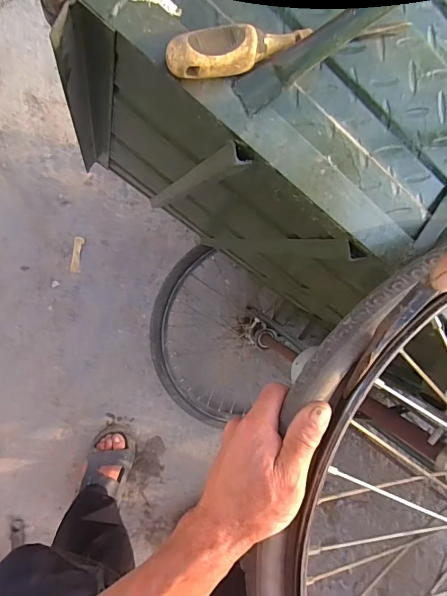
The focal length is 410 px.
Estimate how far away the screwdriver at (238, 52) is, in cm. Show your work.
Opposite edges: (165, 54), (312, 32)
Physical size parallel to the image plane: about 11.1 cm
Size in pixels = sqrt((312 - 165)^2 + (54 - 32)^2) = 149 px
Distance = focal length * physical size / size in pixels = 410 * 11.1 / 149 = 30.5 cm
